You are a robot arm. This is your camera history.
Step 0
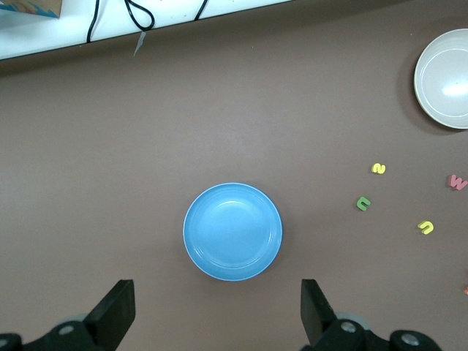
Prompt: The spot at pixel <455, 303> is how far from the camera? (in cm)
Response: It's 58.5 centimetres away.

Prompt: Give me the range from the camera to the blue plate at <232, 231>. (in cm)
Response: I'd say 58.2 centimetres.

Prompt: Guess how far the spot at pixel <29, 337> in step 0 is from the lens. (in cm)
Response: Approximately 59.1 centimetres.

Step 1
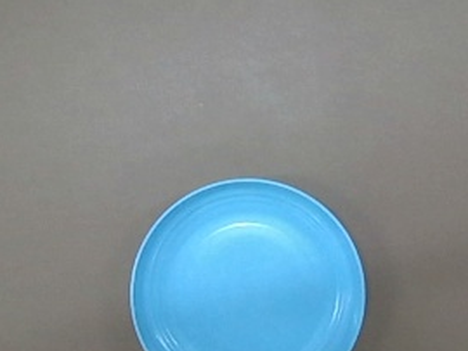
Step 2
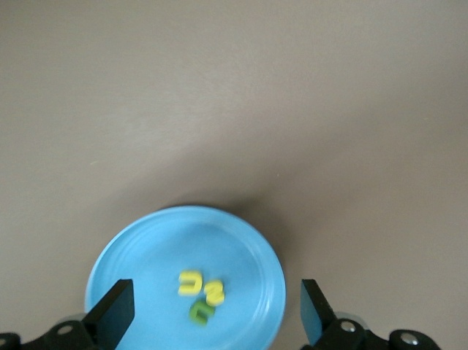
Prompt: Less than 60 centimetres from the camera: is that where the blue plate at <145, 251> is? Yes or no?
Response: Yes.

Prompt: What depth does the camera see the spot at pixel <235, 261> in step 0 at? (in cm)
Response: 58.1 centimetres or so.

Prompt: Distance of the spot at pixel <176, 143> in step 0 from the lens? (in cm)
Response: It's about 58.6 centimetres away.

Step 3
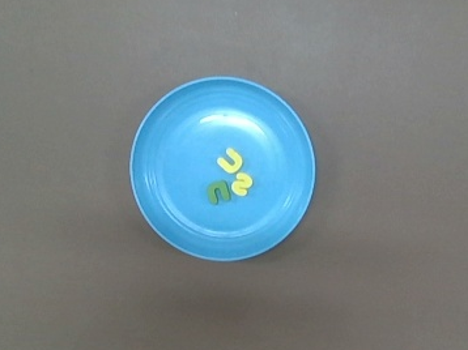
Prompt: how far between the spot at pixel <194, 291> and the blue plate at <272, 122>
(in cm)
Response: Straight line: 21.4 centimetres.

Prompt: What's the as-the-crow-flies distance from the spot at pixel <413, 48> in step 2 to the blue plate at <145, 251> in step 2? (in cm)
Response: ~35.4 centimetres

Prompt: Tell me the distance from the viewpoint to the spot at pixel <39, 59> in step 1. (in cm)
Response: The depth is 59.1 centimetres.

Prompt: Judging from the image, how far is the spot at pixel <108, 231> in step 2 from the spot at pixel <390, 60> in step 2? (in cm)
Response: That's roughly 34.5 centimetres.

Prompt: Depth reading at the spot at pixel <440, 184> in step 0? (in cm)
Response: Close to 58.3 centimetres.

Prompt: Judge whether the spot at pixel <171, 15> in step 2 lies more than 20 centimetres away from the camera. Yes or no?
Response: Yes.

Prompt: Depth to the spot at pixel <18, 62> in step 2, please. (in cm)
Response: I'd say 26.0 centimetres.

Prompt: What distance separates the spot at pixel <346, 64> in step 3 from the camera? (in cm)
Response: Around 54.7 centimetres.

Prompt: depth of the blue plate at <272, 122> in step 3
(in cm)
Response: The blue plate at <272, 122> in step 3 sits about 55.1 centimetres away.

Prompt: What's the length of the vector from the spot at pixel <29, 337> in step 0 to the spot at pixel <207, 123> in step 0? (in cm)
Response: Around 58.4 centimetres.

